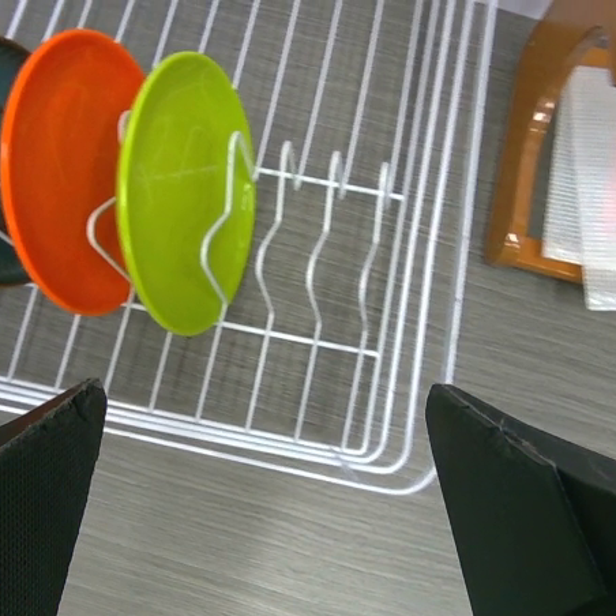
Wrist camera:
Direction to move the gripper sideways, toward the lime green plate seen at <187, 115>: left.
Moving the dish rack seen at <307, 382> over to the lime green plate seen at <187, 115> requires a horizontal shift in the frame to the left.
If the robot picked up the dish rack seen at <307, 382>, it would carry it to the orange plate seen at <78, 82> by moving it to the left in the frame.
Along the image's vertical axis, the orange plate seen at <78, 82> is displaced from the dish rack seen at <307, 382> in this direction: up.
